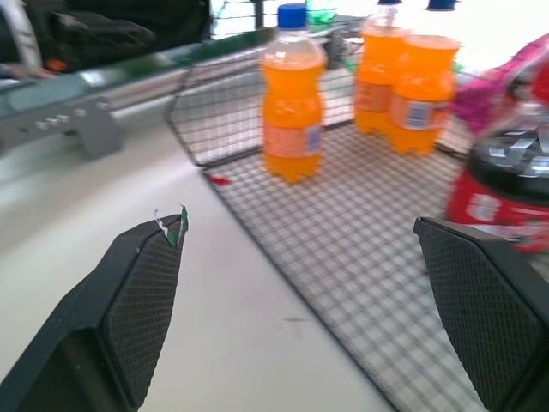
Q1. What distance separates the spot at x=159, y=154 from the camera?
A1. around 404 millimetres

Q2. State how much farther from the camera the spot at x=392, y=227 is than the spot at x=306, y=350.
A2. around 83 millimetres

Q3. Tell me the distance from the camera to the spot at x=66, y=175.
A3. around 375 millimetres

Q4. Estimate depth: the spot at x=416, y=39.
A4. around 319 millimetres

Q5. What's the distance from my viewpoint to the spot at x=265, y=333?
A5. around 221 millimetres

Q6. please estimate depth for the spot at x=150, y=196
A6. around 340 millimetres

